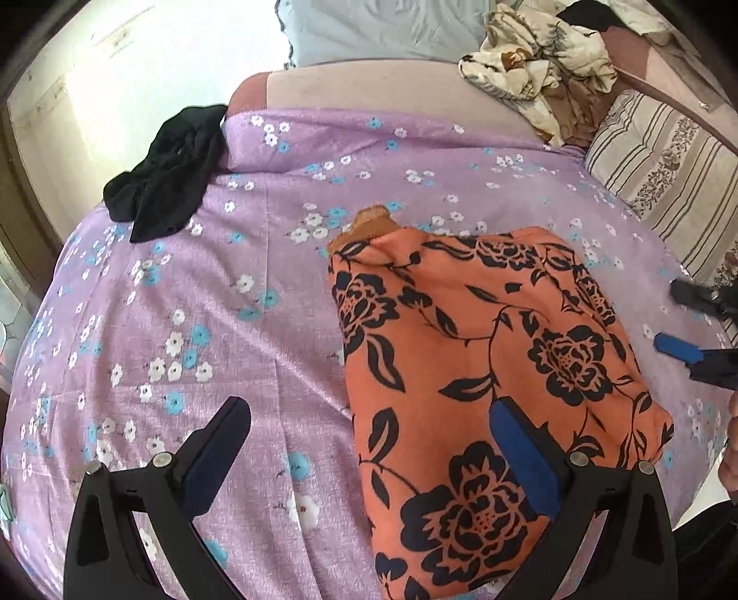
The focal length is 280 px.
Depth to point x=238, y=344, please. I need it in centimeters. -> 23.5 cm
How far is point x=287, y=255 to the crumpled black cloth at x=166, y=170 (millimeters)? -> 348 mm
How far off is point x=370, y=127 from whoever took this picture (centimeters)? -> 44.1 cm
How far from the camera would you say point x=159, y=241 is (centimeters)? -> 35.2 cm
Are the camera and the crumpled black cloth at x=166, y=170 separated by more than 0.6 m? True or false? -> false
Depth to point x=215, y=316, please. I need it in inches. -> 10.0 in
